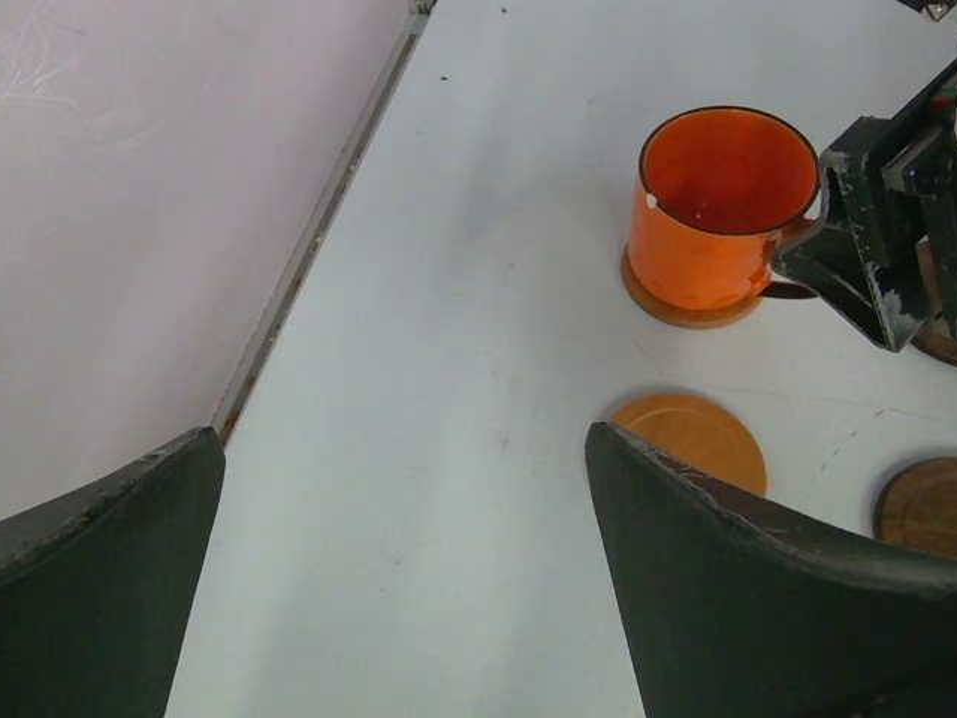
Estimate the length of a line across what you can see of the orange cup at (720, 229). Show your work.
Actual span ≈ 11.2 cm
Edge pixels: (709, 310), (738, 108)
Span in pixels = √((738 - 709)² + (310 - 108)²) = 204 px
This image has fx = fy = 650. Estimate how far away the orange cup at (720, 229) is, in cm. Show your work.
Depth = focal length · actual span / span in pixels = 650 · 11.2 / 204 = 35.7 cm
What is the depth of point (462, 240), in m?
0.46
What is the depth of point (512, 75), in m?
0.53
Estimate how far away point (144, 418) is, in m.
0.41
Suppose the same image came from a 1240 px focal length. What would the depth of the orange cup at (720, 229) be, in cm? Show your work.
Depth = focal length · actual span / span in pixels = 1240 · 11.2 / 204 = 68.1 cm
